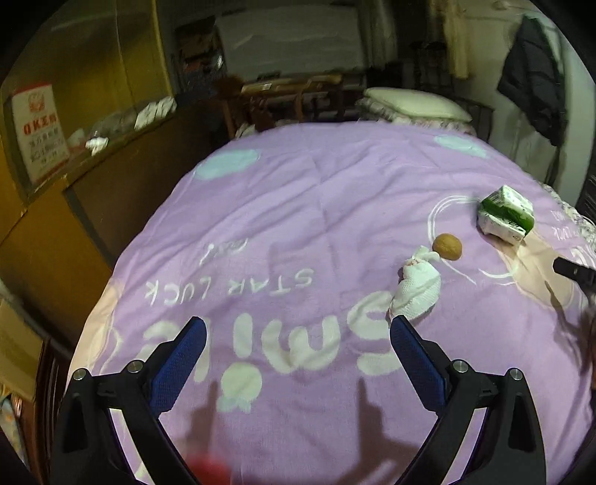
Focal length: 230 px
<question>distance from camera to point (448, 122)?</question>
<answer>Approximately 104.1 cm</answer>
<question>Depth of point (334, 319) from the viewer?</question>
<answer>Approximately 17.6 cm</answer>
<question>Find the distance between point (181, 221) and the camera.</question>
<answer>Approximately 31.1 cm</answer>
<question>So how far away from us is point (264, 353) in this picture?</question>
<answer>Approximately 16.2 cm</answer>
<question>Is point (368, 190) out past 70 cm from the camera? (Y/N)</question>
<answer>N</answer>
